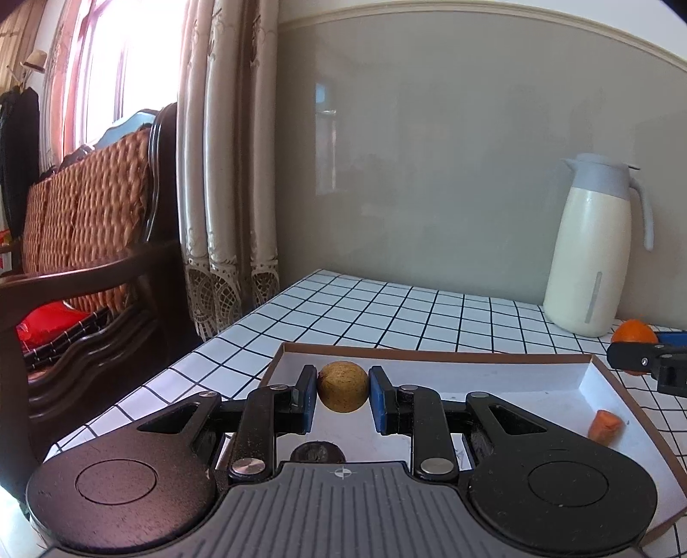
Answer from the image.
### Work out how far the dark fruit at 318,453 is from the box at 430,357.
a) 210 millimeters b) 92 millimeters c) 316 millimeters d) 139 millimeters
d) 139 millimeters

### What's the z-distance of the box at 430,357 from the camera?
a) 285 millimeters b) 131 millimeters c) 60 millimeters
a) 285 millimeters

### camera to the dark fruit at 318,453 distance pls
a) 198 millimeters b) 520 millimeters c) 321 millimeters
a) 198 millimeters

